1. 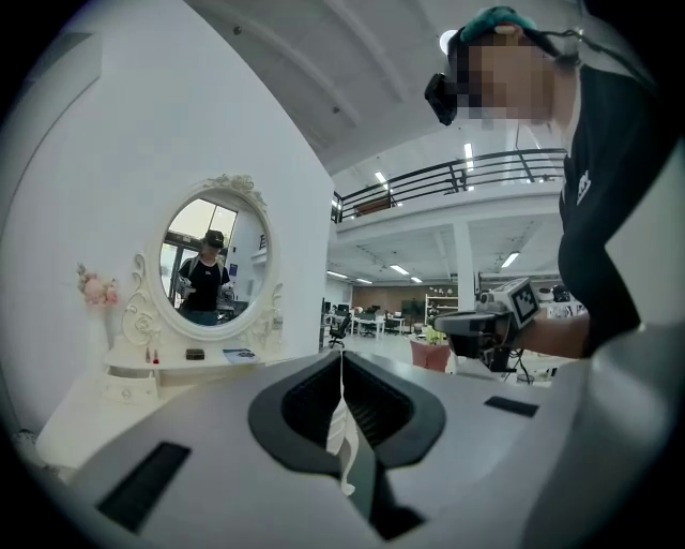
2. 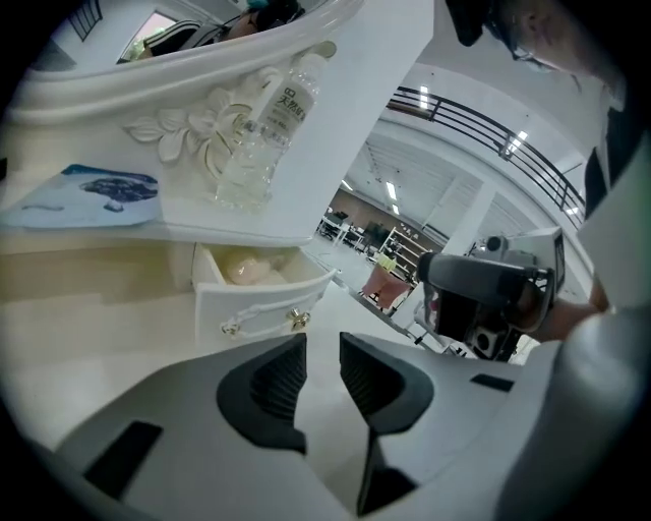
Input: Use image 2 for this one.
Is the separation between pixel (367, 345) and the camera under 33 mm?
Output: No
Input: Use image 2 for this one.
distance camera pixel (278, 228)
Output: Relative to the camera, pixel (278, 228) sits at a depth of 198 mm.
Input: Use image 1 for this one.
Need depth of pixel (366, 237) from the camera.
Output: The distance between the lens and pixel (366, 237) is 3176 mm.
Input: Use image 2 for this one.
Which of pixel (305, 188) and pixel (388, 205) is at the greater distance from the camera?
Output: Between pixel (305, 188) and pixel (388, 205), the greater distance from the camera belongs to pixel (388, 205).
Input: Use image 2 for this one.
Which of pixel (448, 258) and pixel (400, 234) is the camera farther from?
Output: Of pixel (448, 258) and pixel (400, 234), the one with the larger depth is pixel (400, 234).
